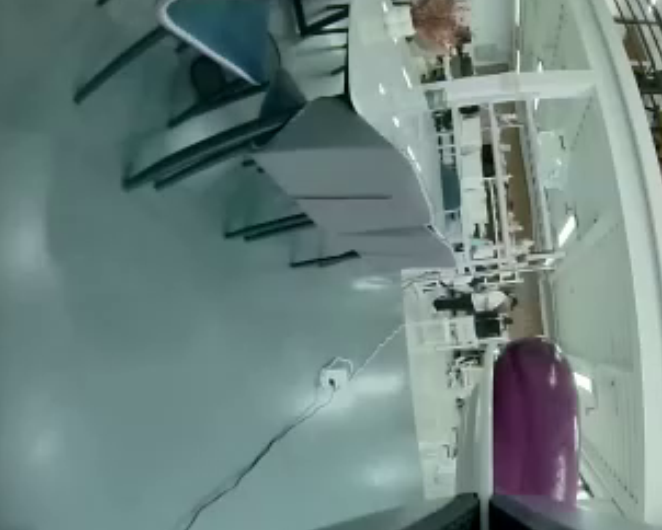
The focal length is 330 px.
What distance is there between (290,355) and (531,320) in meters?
7.089

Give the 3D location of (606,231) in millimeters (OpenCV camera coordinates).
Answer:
(3420, -616, 3325)

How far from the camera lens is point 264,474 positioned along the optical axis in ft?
4.078

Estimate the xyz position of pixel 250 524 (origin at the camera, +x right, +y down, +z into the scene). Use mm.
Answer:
(-383, 932, 1094)

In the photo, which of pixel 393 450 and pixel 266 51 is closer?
pixel 266 51

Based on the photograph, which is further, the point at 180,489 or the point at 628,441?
the point at 628,441

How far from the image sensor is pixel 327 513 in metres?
1.514

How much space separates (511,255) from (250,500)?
2.935 m

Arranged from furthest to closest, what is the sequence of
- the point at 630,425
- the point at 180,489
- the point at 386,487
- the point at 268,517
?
the point at 630,425 > the point at 386,487 > the point at 268,517 > the point at 180,489

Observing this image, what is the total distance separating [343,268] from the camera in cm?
227.3

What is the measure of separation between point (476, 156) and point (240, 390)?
3226 mm

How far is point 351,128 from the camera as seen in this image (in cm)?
73.7

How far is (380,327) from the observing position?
8.960ft

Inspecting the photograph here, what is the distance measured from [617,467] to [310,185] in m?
5.329

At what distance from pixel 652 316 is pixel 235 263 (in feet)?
11.091

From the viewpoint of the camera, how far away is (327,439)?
67.38 inches

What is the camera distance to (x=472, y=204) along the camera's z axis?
133.97 inches

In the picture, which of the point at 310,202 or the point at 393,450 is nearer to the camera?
the point at 310,202

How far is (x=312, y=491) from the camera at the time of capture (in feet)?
4.790

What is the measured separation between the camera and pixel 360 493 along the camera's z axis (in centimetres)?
186.6

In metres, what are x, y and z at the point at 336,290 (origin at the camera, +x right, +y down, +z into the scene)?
(0.030, 0.154, 2.132)

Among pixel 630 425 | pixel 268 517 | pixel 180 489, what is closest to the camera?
pixel 180 489

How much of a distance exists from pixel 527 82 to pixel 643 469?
444.1 centimetres
